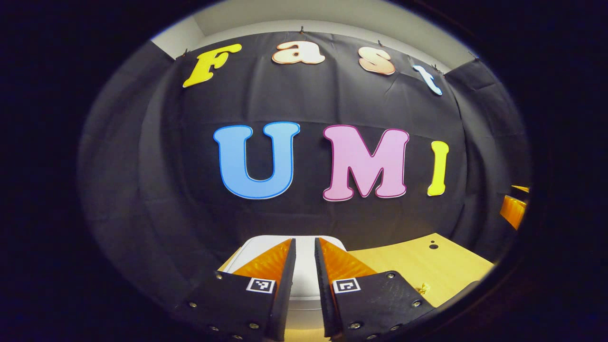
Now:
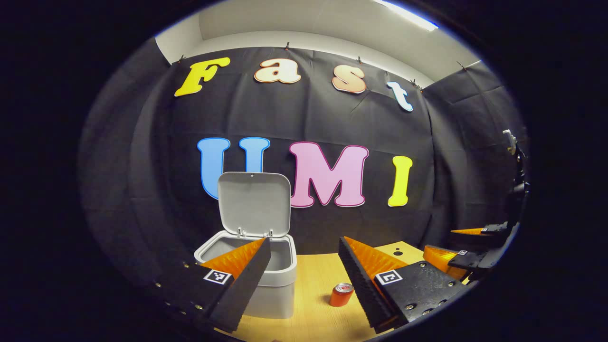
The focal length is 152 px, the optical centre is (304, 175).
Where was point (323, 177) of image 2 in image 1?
[363, 165]
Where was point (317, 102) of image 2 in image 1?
[348, 83]
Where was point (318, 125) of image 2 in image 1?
[352, 107]
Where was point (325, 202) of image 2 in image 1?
[365, 194]
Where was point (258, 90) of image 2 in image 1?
[278, 72]
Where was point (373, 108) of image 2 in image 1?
[406, 90]
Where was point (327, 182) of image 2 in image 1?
[368, 171]
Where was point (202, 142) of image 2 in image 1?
[219, 132]
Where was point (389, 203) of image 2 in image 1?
[429, 192]
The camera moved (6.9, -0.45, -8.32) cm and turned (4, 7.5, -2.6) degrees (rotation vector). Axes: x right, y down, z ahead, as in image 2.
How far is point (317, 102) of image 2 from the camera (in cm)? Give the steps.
Same point in image 1: (348, 83)
Lens distortion: too large to triangulate
Estimated depth: about 62.0 cm
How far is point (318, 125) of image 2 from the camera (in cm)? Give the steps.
Same point in image 1: (352, 107)
Lens distortion: too large to triangulate
Estimated depth: about 63.0 cm
